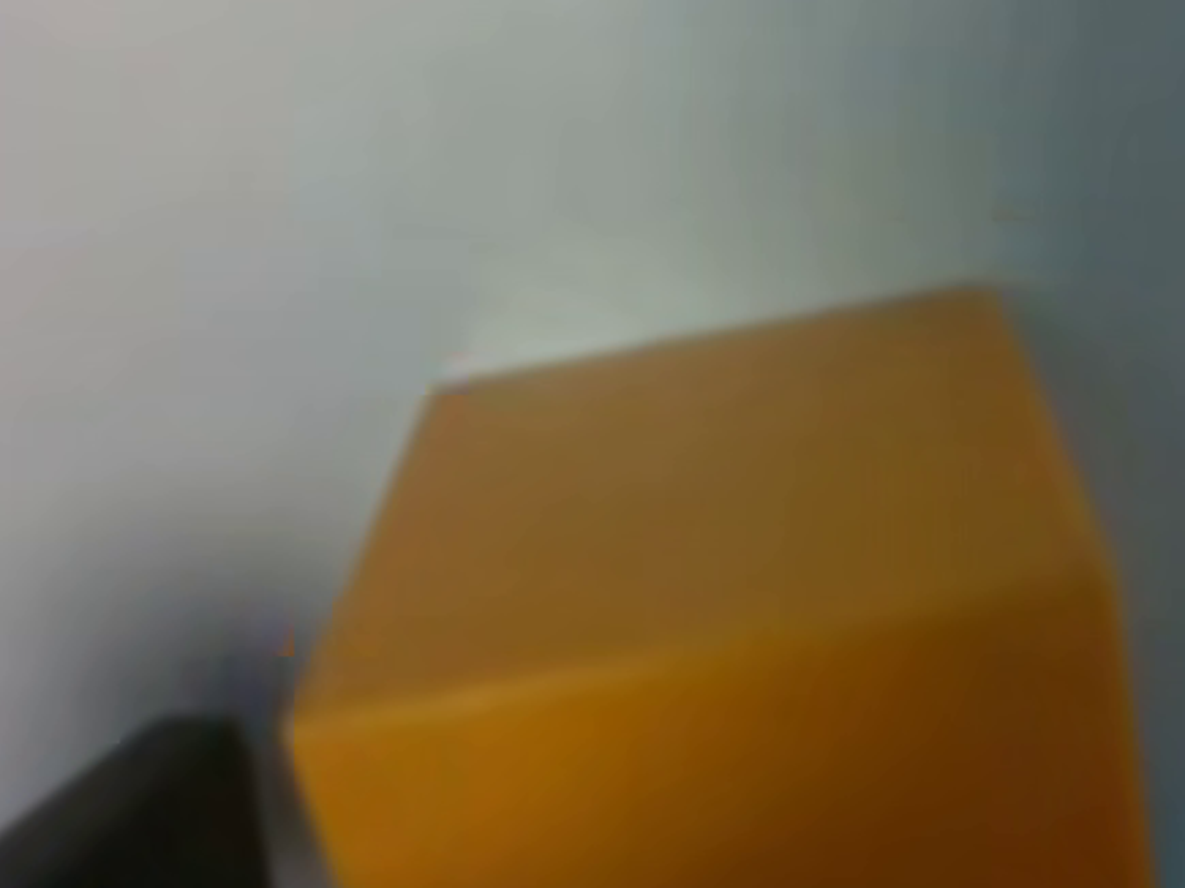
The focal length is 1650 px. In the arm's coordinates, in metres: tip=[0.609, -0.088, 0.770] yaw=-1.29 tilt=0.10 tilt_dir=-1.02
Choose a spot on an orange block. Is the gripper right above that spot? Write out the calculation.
Orange block: pixel (717, 690)
Going straight down, the gripper lands at: (857, 766)
Gap right in the picture ≈ -0.012 m
Gap up in the picture ≈ 0.021 m
Picture right, in the arm's axes = (cos(yaw), sin(yaw)) = (cos(-1.29), sin(-1.29)) = (0.277, -0.961)
Picture up, in the arm's axes = (-sin(yaw), cos(yaw)) = (0.961, 0.277)
Move = gap right * picture right + gap up * picture up = -0.012 * (0.277, -0.961) + 0.021 * (0.961, 0.277) = (0.017, 0.017) m
Goal = tip + move = (0.609, -0.088) + (0.017, 0.017) = (0.626, -0.071) m
Distance to move = sqrt(0.017^2 + 0.017^2) = 0.024 m
Lined up (within 0.02 m)? 0.024 >= 0.02, so no
